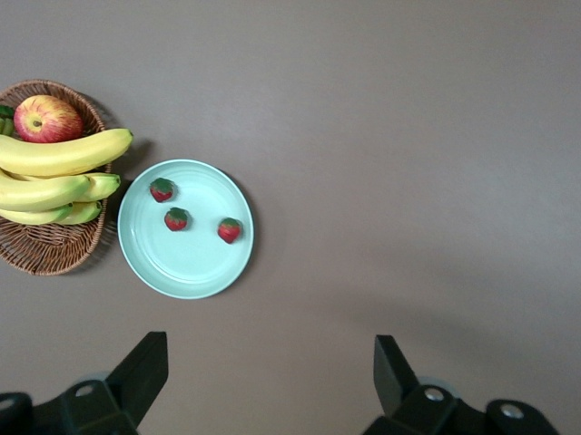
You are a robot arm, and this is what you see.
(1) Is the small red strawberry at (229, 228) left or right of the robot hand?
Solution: left
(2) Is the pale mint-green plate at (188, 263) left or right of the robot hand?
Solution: left
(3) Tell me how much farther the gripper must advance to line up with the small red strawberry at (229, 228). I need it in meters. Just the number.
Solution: 0.313
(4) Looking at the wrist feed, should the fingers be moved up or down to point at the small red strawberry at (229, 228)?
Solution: up
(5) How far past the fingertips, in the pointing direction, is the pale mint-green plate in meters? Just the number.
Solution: 0.354
